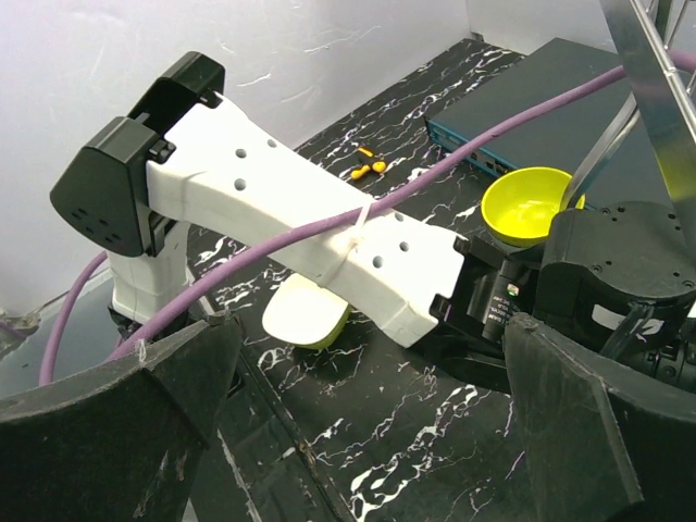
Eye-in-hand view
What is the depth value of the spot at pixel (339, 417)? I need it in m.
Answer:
0.513m
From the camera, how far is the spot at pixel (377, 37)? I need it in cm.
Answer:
88.4cm
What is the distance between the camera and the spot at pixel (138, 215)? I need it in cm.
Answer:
28.2cm
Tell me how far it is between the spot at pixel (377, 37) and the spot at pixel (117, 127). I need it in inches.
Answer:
29.2in
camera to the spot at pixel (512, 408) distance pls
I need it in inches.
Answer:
17.8in
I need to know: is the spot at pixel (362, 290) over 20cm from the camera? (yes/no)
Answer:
yes
